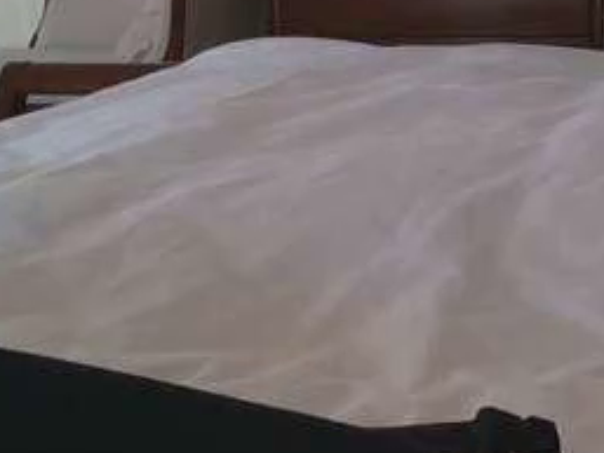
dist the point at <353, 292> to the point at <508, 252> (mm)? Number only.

105

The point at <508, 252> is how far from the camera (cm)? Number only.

56.7

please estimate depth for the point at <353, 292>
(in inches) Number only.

21.2

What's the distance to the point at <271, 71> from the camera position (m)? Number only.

1.266

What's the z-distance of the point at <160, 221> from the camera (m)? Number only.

0.658

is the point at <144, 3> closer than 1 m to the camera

no

